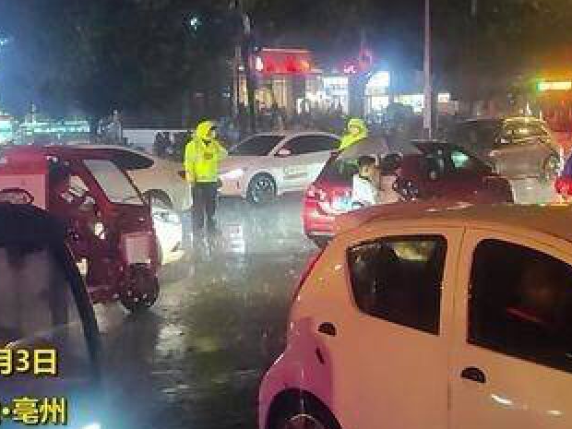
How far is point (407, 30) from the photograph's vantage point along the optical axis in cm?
3728

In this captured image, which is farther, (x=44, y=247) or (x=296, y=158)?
(x=296, y=158)

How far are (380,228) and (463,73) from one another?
31518 millimetres

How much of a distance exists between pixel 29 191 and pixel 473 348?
7.60 meters

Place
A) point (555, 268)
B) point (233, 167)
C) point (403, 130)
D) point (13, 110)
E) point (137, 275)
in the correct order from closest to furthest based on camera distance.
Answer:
point (555, 268), point (137, 275), point (233, 167), point (403, 130), point (13, 110)

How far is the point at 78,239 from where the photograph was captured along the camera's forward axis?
11577 millimetres

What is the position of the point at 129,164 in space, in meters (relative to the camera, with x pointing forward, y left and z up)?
(20.40, 2.75, 0.88)

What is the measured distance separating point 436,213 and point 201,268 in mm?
9851

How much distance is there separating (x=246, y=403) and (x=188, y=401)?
448 millimetres

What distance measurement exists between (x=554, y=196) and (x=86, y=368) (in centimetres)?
1845

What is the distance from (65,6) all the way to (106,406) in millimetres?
37362

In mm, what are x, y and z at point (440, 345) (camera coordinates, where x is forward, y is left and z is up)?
(5241, -711, -603)

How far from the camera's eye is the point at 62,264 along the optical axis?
5473 mm

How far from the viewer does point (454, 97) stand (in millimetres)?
41649

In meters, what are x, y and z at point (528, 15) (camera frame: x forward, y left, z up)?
(33.44, -7.14, 5.88)

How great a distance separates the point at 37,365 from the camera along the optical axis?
17.3 ft

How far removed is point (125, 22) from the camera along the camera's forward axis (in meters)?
41.1

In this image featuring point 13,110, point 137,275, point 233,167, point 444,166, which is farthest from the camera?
point 13,110

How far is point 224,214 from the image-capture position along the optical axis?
22214 mm

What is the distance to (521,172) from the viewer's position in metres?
27.6

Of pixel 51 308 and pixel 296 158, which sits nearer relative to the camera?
pixel 51 308

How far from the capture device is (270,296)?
42.6 ft

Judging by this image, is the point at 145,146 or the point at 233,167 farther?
the point at 145,146
